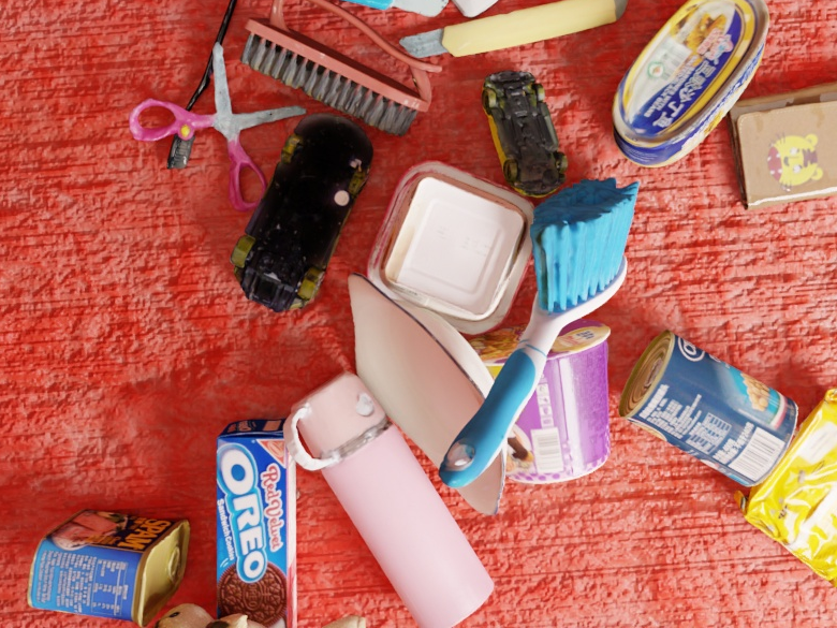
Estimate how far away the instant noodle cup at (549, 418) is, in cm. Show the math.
Edge pixels: (520, 326), (521, 482)
Real span parallel to the image plane ~ 11.5 cm
Span in the image = sqrt((521 - 520)**2 + (482 - 326)**2) = 156 px
Focal length ~ 980 px
Distance = focal length * real span / span in the image = 980 * 11.5 / 156 = 72.2 cm
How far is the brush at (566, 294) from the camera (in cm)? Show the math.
Edge pixels: (582, 180), (470, 483)
Real span parallel to the image plane ~ 20.9 cm
Span in the image = sqrt((582 - 470)**2 + (483 - 180)**2) = 323 px
Distance = focal length * real span / span in the image = 980 * 20.9 / 323 = 63.4 cm
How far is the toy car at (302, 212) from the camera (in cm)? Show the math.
Edge pixels: (348, 120), (259, 304)
Real span parallel to the image plane ~ 15.7 cm
Span in the image = sqrt((348 - 259)**2 + (304 - 120)**2) = 204 px
Distance = focal length * real span / span in the image = 980 * 15.7 / 204 = 75.4 cm
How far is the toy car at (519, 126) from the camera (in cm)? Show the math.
Edge pixels: (506, 70), (544, 197)
Real span parallel to the image plane ~ 10.1 cm
Span in the image = sqrt((544 - 506)**2 + (197 - 70)**2) = 133 px
Distance = focal length * real span / span in the image = 980 * 10.1 / 133 = 74.4 cm
